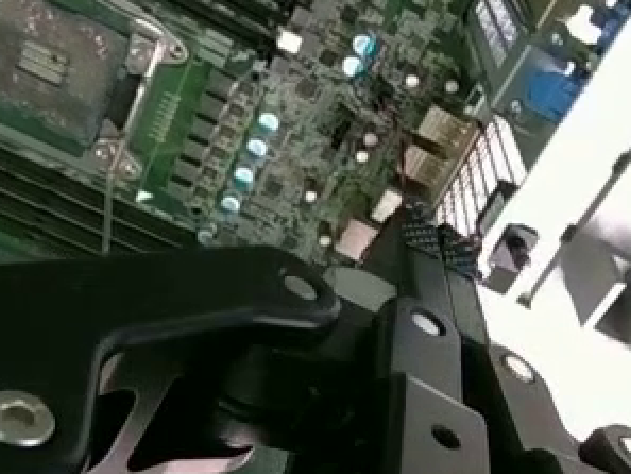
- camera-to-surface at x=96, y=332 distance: 8.8 centimetres
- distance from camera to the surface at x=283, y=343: 10.7 centimetres
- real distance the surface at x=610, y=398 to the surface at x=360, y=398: 36.3 centimetres
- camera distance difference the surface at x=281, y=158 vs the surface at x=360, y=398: 25.8 centimetres
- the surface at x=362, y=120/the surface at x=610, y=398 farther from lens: The surface at x=610, y=398
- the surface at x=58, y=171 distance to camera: 37.4 centimetres
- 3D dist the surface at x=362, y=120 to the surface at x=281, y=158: 3.8 centimetres
